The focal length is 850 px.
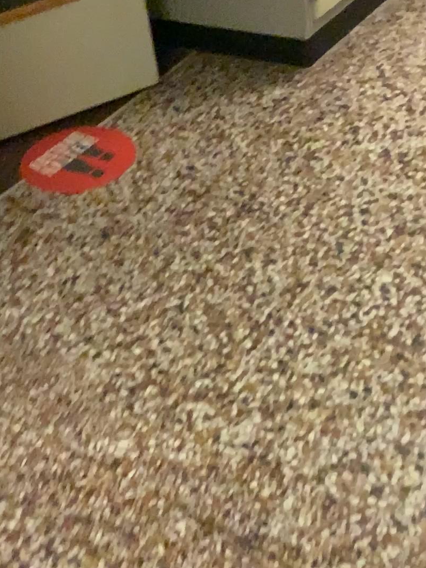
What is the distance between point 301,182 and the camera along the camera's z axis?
201cm

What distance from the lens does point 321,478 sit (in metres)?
1.38

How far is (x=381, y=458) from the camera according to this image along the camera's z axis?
1.40 meters

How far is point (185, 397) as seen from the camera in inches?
61.1

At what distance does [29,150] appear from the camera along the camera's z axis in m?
2.26

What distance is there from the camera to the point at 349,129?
2.16m

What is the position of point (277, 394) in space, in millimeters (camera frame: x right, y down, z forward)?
(117, 201, 1531)

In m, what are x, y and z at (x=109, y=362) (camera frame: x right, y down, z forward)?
(-0.20, 0.15, 1.64)

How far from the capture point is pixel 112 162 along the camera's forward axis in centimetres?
216

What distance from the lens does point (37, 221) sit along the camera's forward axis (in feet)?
6.62

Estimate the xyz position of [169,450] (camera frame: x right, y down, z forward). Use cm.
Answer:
(-8, 29, 146)

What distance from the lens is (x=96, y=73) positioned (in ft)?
7.54
